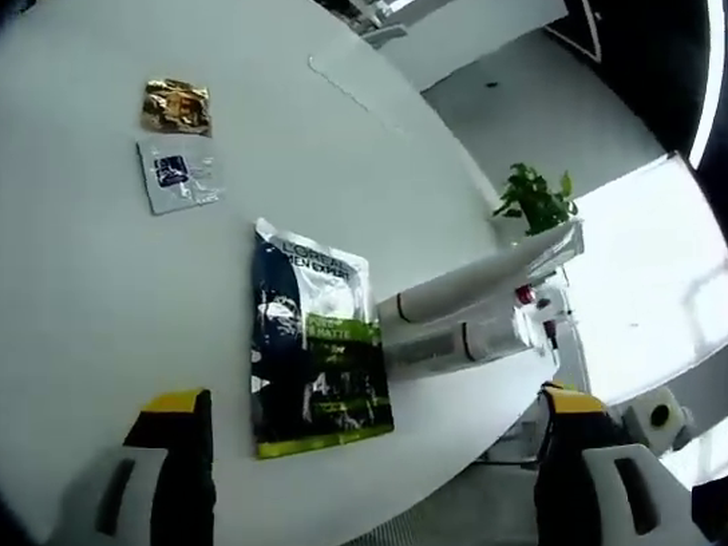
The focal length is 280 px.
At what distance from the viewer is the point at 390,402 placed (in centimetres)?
22.1

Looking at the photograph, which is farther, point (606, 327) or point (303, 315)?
point (606, 327)

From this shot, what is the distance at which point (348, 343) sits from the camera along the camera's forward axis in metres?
0.21

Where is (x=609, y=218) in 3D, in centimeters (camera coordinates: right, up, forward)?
(212.3, 45.9, 173.1)

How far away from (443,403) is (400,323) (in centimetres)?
13.0

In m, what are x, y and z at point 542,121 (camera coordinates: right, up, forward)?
(1.855, 1.586, 2.209)

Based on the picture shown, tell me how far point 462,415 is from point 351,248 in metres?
0.24

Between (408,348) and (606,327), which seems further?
(606,327)

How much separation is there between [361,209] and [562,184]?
3.212 ft

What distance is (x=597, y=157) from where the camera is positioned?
1.80 m

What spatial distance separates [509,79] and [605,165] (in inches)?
63.62

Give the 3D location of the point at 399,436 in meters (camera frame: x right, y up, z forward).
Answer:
(0.030, -0.144, 0.218)

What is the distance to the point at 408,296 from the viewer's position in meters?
0.23

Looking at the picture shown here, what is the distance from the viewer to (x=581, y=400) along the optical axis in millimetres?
74

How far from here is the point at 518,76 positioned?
2.41 metres

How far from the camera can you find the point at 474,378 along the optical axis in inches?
14.54

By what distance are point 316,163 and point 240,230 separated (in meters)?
0.13

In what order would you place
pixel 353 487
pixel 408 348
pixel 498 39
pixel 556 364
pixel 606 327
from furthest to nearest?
pixel 498 39
pixel 606 327
pixel 556 364
pixel 408 348
pixel 353 487

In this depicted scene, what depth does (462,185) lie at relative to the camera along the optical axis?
2.606 feet

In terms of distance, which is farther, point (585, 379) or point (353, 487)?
point (585, 379)

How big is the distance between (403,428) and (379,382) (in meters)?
0.06

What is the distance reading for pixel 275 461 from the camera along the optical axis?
0.14 metres

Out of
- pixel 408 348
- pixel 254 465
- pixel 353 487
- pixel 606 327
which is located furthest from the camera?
pixel 606 327
